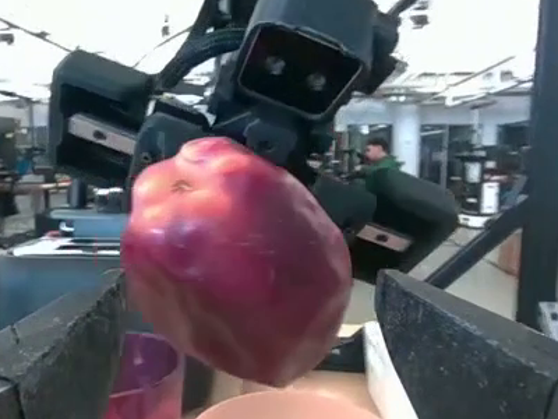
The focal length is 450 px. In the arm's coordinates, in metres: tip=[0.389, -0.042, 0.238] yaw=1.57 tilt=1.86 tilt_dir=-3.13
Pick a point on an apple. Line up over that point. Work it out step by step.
Apple: pixel (237, 261)
Where the gripper would land: (255, 288)
Error right in the image ≈ -0.004 m
Error up in the image ≈ 0.000 m
Image right, in the arm's axes = (cos(yaw), sin(yaw)) = (cos(1.57), sin(1.57)) = (0.001, 1.000)
Image up, in the arm's axes = (-sin(yaw), cos(yaw)) = (-1.000, 0.001)
Move = error right * image right + error up * image up = -0.004 * (0.001, 1.000) + 0.000 * (-1.000, 0.001) = (0.000, -0.004) m
Goal = tip + move = (0.389, -0.042) + (0.000, -0.004) = (0.389, -0.046) m
Length of the move = sqrt(0.000^2 + (-0.004)^2) = 0.004 m
Already lined up (within 0.02 m)? 0.004 < 0.02, so yes
